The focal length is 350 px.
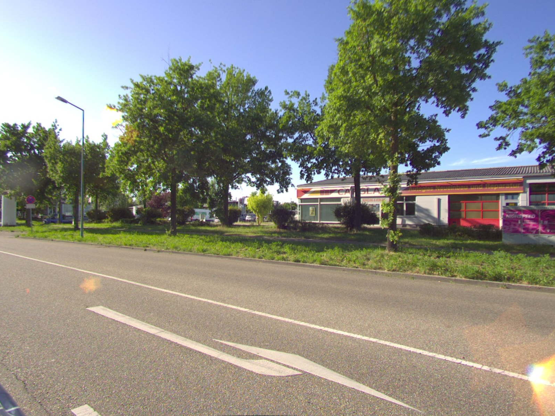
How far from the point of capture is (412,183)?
1925 centimetres

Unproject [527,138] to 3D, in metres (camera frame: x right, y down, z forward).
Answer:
(10.06, -2.72, 14.54)

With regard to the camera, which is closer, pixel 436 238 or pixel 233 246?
pixel 233 246

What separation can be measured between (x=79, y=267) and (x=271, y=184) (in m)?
17.8

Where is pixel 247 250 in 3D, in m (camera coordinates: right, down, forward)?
(-1.25, 1.71, 14.30)

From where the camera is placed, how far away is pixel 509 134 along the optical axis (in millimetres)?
16945

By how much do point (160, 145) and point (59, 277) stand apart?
8897 millimetres

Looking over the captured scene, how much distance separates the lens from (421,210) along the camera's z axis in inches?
1191

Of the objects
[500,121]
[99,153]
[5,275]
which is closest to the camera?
[5,275]

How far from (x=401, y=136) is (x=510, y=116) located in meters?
9.45

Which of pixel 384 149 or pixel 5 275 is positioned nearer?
pixel 5 275

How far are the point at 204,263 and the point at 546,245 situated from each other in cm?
1407

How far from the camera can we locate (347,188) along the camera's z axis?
3419 cm

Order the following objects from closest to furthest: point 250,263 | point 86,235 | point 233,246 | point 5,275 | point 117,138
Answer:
point 5,275 → point 250,263 → point 233,246 → point 117,138 → point 86,235

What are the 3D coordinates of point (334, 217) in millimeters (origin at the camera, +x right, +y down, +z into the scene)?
(3845, 618, 23665)

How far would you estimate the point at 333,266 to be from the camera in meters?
10.9

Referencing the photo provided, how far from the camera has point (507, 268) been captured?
9.30 m

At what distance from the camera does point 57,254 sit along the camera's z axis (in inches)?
552

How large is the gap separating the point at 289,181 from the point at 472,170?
18.0 m

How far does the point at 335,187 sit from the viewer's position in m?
34.8

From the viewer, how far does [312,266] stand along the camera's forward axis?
11.3 metres

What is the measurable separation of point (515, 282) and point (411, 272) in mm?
2291

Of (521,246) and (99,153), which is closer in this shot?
(521,246)
